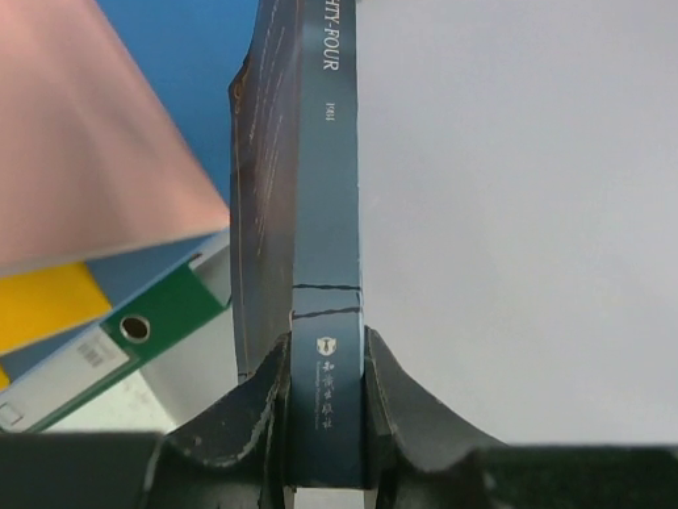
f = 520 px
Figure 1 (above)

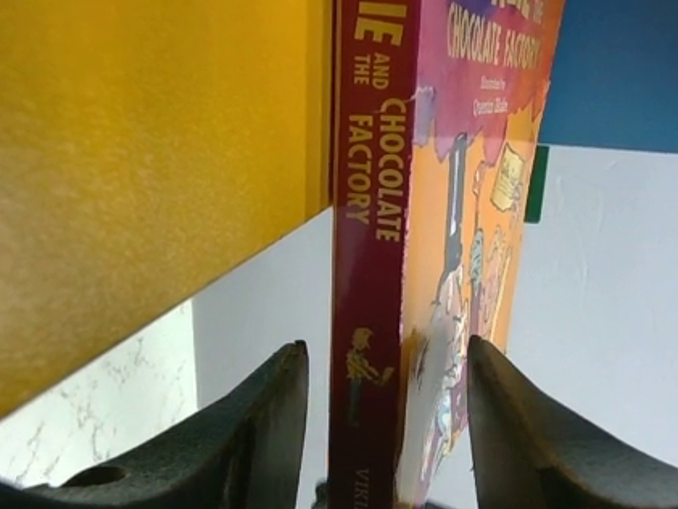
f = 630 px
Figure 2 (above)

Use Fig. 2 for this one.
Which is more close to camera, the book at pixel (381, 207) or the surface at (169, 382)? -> the book at pixel (381, 207)
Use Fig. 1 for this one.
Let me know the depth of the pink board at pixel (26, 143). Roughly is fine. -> 0.23 m
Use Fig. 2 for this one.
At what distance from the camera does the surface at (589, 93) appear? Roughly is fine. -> 0.20 m
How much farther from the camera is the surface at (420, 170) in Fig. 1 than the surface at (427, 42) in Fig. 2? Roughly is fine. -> 0.61 m
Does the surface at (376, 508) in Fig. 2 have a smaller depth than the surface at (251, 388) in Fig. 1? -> no
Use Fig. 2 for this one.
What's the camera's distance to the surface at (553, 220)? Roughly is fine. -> 0.57 m
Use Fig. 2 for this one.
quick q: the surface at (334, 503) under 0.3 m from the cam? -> yes
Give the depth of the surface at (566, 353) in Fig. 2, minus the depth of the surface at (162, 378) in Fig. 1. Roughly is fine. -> -0.20 m
